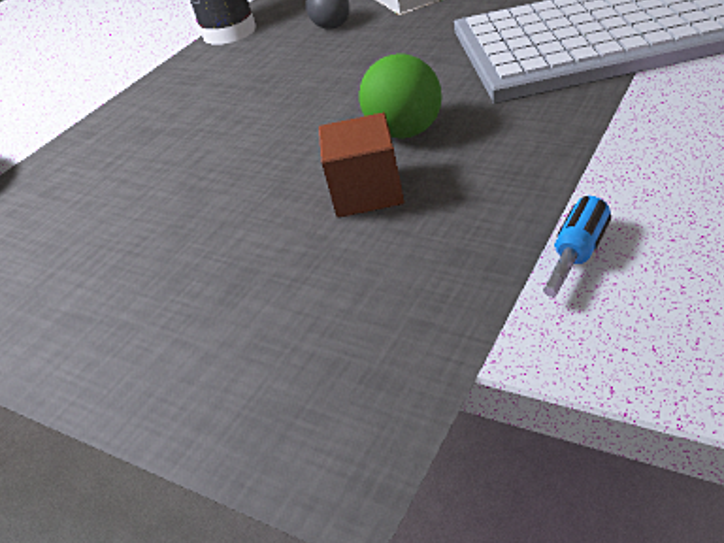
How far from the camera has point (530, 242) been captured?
40.2 centimetres

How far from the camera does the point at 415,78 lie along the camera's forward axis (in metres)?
0.468

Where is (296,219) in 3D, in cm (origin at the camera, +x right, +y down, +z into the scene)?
(-4.0, -3.3, 46.0)

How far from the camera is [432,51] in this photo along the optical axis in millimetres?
599

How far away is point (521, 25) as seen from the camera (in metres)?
0.573

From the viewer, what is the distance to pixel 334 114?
21.69 inches

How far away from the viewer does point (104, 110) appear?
24.70 inches

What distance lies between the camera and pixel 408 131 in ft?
1.587

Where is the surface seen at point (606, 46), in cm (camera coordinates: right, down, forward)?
(18.0, -16.6, 51.8)

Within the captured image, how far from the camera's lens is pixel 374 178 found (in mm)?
435

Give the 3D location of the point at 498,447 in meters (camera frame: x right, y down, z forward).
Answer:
(0.215, 0.275, 1.142)

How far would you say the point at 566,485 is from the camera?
3.517ft
